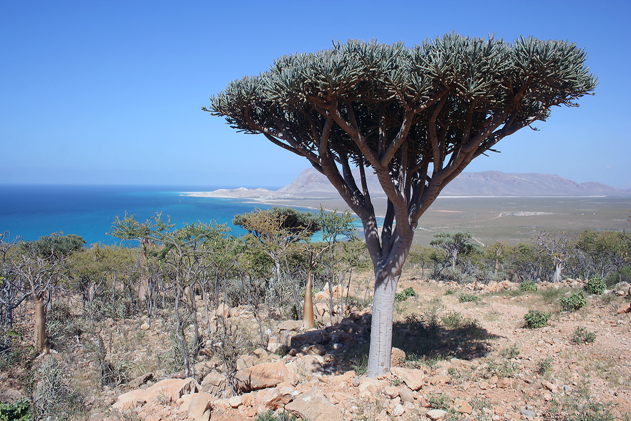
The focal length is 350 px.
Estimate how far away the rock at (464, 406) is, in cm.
499.6
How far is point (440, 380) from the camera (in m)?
6.008
